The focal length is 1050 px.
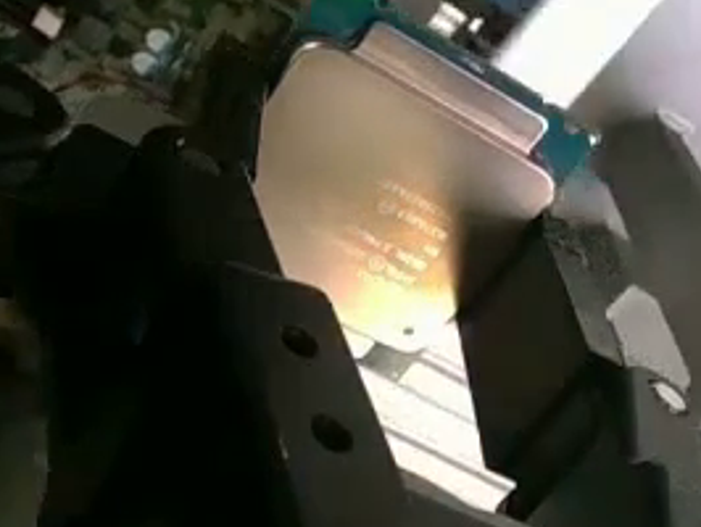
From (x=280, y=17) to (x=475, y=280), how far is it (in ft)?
0.641

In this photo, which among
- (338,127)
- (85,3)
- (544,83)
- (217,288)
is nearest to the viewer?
(217,288)

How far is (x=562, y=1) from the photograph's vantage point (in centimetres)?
16.8

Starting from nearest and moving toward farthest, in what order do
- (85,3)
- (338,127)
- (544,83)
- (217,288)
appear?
(217,288) → (338,127) → (544,83) → (85,3)

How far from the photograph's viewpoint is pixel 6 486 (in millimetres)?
335

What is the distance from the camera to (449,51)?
136mm

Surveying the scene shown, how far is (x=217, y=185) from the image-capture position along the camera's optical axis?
110mm

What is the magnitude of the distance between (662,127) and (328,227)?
247 millimetres

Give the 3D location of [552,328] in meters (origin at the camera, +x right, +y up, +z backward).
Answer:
(0.026, -0.008, -0.137)

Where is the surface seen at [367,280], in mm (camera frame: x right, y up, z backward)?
(2, -2, -152)

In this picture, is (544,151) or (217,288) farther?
(544,151)

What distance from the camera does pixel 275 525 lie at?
0.228 feet

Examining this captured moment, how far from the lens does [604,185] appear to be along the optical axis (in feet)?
1.236

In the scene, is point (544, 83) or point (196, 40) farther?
point (196, 40)

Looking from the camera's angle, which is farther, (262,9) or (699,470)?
(262,9)

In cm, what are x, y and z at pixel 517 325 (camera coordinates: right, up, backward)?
(2.3, -0.8, -14.4)

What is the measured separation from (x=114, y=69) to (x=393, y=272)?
0.689ft

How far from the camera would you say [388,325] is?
156 mm

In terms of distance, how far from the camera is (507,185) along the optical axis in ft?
0.472

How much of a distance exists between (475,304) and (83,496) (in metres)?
0.076

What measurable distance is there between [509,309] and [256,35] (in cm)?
20.5

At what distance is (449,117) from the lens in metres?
0.139

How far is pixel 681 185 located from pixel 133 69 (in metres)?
0.180
